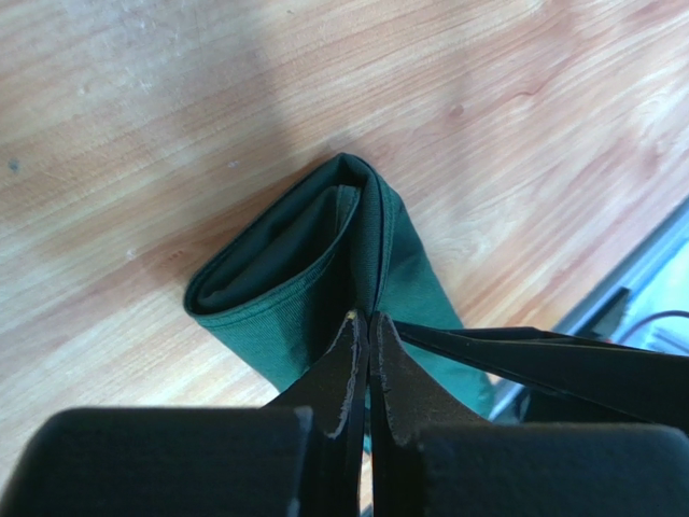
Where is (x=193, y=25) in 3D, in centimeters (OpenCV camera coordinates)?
(-4.0, -6.2, 12.7)

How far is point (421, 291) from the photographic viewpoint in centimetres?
22.2

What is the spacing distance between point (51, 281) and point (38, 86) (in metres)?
0.05

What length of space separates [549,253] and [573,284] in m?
0.09

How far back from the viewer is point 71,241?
0.13 meters

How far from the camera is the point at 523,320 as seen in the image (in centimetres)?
36.7

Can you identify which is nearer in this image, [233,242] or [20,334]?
[20,334]

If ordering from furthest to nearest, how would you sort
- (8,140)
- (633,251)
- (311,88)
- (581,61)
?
(633,251)
(581,61)
(311,88)
(8,140)

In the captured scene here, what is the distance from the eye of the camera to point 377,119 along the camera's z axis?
0.18 metres

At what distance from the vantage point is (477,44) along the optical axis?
0.20m

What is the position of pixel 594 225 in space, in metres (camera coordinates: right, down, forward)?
(0.209, -0.027, 0.373)

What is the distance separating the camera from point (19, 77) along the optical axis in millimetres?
110

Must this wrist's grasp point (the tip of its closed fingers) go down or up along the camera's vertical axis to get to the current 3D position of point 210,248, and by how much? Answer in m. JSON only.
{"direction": "up", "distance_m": 0.023}

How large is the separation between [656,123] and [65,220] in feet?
1.36

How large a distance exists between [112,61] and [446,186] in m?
0.15

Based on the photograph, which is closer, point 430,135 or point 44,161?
point 44,161

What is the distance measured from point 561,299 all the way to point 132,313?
36.2 centimetres

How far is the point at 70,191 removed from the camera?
127mm

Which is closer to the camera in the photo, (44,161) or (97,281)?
(44,161)

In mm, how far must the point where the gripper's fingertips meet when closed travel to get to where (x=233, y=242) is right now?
55

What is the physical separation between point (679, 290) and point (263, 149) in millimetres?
754

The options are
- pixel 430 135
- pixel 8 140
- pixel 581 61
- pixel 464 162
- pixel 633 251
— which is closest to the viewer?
pixel 8 140

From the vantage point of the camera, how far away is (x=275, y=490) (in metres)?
0.03

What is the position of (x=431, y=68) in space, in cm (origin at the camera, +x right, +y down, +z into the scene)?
(3.5, -7.7, 18.6)

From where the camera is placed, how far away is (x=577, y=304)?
1.440 ft

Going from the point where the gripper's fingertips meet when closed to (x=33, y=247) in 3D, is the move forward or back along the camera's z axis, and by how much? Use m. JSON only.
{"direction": "back", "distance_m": 0.021}

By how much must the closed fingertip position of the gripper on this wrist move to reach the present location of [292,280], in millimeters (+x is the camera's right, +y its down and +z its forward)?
(-25, -12, 9)
